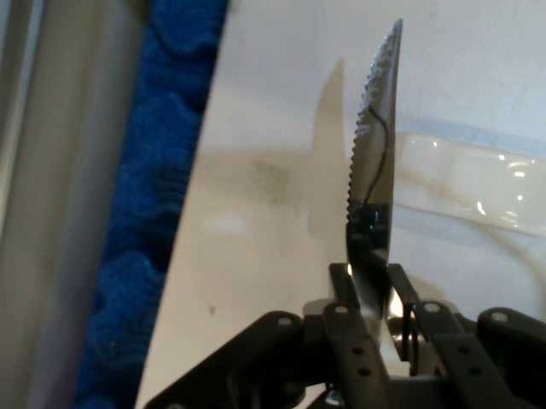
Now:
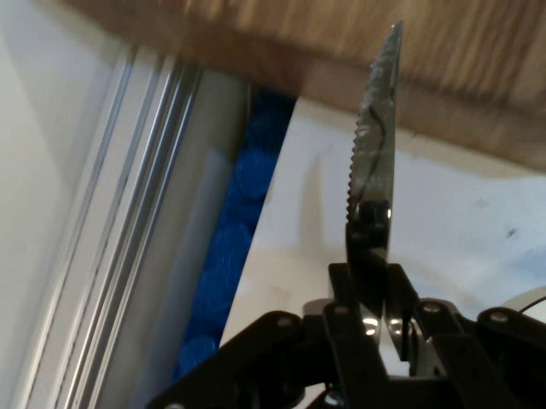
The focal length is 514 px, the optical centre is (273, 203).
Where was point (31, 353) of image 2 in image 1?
out of view
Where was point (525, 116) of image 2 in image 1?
out of view
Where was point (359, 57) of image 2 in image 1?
out of view
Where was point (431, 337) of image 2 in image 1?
on the gripper
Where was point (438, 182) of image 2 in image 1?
out of view
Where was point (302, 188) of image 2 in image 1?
out of view
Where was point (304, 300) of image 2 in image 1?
[306, 186]
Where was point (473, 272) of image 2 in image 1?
out of view
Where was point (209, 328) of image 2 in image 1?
[138, 243]
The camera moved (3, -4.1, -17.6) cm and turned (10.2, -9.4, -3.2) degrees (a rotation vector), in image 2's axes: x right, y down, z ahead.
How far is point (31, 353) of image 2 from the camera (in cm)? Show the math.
In image 1: out of view, so can't triangulate
Depth by eye ≈ 47.9 cm
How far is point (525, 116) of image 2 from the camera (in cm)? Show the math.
In image 1: out of view, so can't triangulate
Depth by eye ≈ 26.2 cm
